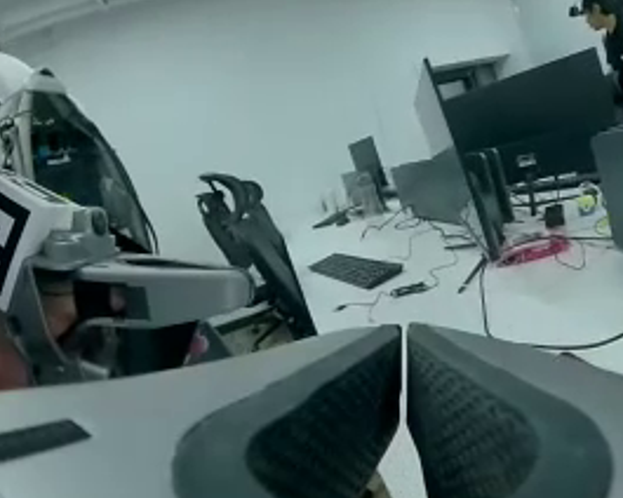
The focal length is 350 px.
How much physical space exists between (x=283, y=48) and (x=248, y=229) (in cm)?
238.9

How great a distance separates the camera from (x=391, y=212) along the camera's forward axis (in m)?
1.876

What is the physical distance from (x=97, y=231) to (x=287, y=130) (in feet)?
9.189

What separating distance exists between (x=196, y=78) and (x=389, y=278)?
2.536 meters

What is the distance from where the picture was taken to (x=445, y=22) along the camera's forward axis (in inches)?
115.63

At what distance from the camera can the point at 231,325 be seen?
3002mm

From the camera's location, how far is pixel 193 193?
2.857m

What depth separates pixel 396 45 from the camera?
2905 millimetres

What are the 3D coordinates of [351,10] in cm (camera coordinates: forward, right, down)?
(278.1, 27.8, -217.8)

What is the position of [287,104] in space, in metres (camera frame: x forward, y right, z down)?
(2.847, -0.235, -1.189)

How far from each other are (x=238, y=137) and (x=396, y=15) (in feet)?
6.303

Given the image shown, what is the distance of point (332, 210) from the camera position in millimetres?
2535

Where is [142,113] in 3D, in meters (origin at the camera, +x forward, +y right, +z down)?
(2.695, -1.398, -0.999)

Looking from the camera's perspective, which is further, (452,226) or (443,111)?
(452,226)

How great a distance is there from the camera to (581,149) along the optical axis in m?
0.841

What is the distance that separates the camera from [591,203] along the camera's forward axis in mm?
705

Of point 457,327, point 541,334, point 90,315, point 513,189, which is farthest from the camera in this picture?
point 513,189

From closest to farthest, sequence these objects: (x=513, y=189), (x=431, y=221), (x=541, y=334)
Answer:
1. (x=541, y=334)
2. (x=513, y=189)
3. (x=431, y=221)

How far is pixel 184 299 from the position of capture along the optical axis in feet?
0.733

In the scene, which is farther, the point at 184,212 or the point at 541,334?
the point at 184,212

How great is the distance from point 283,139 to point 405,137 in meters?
1.117

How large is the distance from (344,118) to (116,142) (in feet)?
6.206
